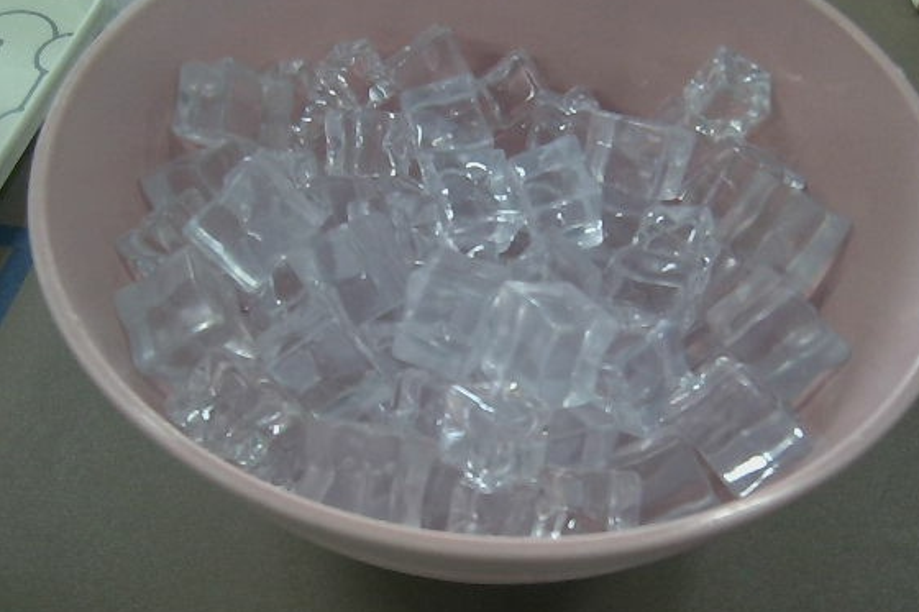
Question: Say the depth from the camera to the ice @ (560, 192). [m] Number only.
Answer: 0.213

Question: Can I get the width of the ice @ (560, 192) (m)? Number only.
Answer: 0.022

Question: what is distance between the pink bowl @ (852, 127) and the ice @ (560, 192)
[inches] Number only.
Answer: 3.0

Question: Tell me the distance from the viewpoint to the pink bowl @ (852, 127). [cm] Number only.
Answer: 20.0

